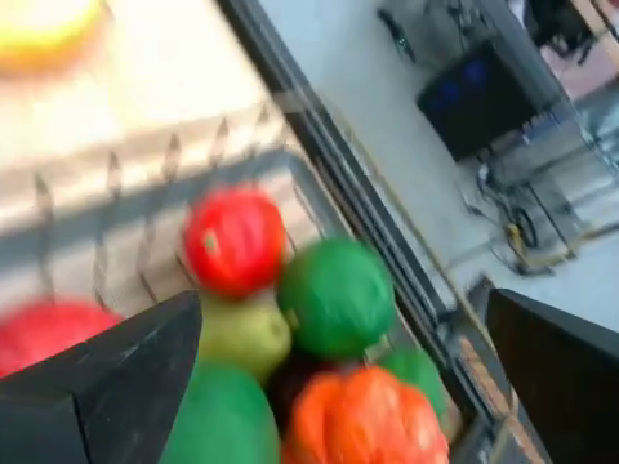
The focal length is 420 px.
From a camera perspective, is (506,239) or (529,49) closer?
(529,49)

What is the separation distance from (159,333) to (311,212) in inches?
11.76

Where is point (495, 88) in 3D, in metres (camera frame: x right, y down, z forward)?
(0.935, -0.721, 2.092)

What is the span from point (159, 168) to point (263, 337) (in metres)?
0.17

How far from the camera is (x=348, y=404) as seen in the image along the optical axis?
17.4cm

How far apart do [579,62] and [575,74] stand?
2.25 inches

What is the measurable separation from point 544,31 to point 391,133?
1.01 meters

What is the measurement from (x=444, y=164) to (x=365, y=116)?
572 millimetres

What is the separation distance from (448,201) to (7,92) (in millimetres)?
2097

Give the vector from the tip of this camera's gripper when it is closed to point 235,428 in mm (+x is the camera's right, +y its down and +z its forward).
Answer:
(-35, 49, 34)

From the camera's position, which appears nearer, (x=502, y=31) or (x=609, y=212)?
(x=502, y=31)

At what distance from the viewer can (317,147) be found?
1.293 feet

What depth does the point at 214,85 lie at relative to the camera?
14.42 inches

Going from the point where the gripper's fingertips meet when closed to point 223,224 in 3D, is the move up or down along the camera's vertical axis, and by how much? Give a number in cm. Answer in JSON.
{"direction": "up", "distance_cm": 2.3}

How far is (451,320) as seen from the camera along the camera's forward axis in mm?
387

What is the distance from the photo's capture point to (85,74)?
29.8 cm

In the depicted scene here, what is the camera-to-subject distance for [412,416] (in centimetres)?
17.8

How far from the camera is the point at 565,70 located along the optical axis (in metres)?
2.22

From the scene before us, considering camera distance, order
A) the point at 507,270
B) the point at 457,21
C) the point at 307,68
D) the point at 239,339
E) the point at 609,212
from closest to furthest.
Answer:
the point at 239,339 → the point at 307,68 → the point at 507,270 → the point at 457,21 → the point at 609,212

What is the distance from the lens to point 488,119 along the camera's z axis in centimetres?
216.7

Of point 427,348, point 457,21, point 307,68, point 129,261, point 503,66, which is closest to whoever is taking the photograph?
point 129,261

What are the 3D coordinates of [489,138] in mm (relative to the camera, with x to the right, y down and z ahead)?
(948, -493, 2201)

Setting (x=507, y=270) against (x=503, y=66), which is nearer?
(x=503, y=66)

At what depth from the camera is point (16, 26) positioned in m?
0.25

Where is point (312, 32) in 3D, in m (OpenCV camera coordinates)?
(0.015, -0.967, 2.018)

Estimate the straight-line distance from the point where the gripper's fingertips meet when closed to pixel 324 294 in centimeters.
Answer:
10.1

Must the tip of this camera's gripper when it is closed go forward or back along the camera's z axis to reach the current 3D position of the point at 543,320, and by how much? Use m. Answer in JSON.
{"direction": "back", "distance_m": 0.024}
